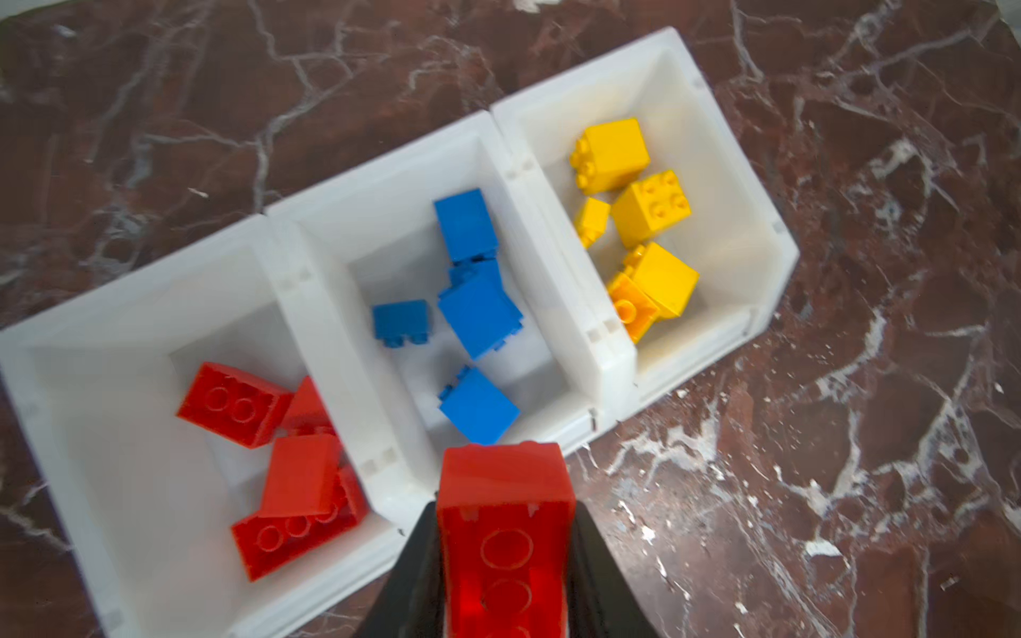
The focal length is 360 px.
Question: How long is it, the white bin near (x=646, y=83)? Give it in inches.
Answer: Approx. 7.3 inches.

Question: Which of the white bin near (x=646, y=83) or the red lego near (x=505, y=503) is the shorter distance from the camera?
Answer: The red lego.

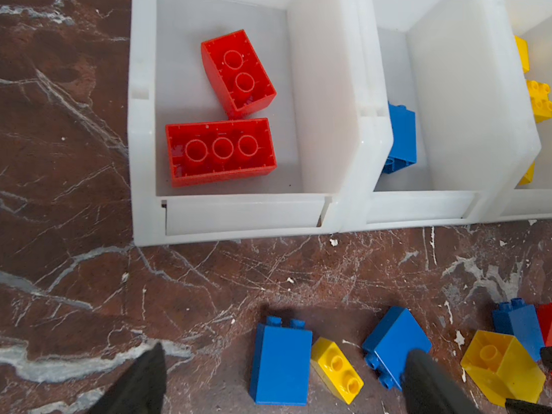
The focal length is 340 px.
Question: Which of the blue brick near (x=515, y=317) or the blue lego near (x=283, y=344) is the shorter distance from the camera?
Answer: The blue lego.

